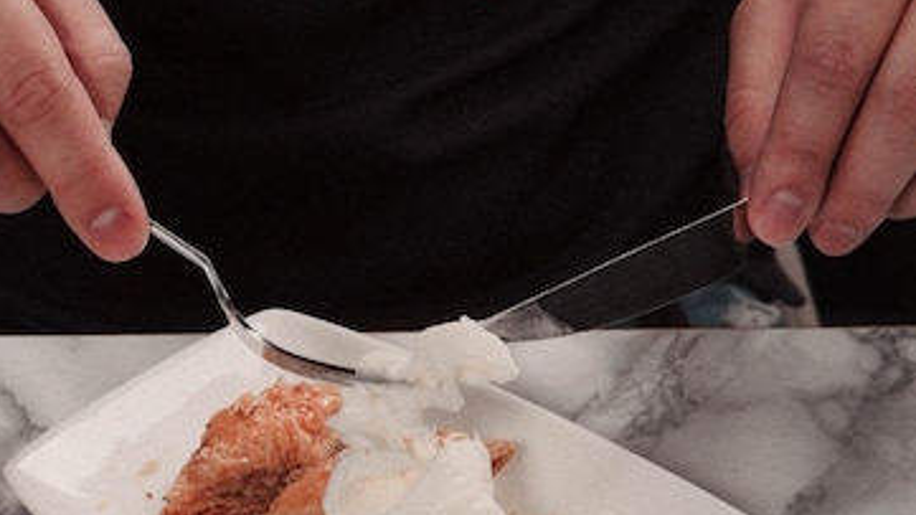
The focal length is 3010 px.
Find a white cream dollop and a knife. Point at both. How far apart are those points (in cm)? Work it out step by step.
White cream dollop: pixel (417, 460), depth ≈ 75.3 cm
Knife: pixel (630, 282), depth ≈ 79.2 cm
Offset across the image ≈ 7.3 cm
Depth offset = 79.2 - 75.3 = 3.9 cm
Distance = √(offset across the image² + depth offset²) = √(7.3² + 3.9²) = 8.3 cm
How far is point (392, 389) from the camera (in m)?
0.777
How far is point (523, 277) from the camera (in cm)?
95.0
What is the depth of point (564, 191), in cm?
93.5
